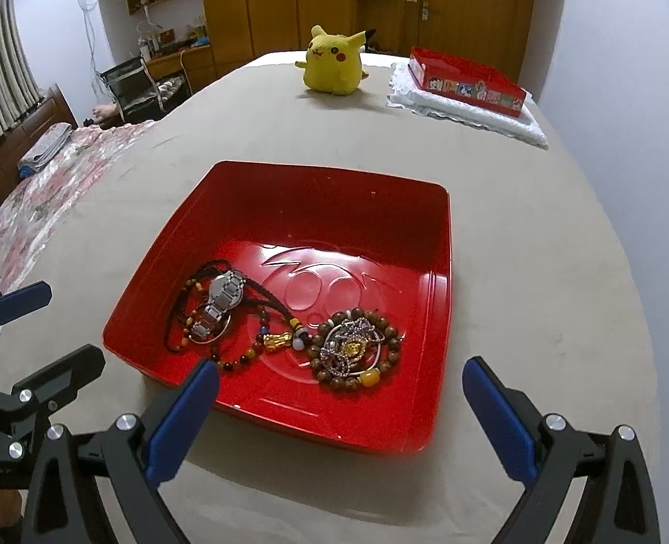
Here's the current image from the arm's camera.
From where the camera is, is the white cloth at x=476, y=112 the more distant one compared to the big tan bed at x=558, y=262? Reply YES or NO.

YES.

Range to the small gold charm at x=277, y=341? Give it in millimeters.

242 millimeters.

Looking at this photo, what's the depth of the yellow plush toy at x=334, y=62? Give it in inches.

18.9 inches.

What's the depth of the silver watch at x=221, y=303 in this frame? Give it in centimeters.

24.3 centimeters.

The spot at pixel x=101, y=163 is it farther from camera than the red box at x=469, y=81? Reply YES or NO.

YES.

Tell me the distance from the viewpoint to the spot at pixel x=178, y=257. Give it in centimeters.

26.6 centimeters.

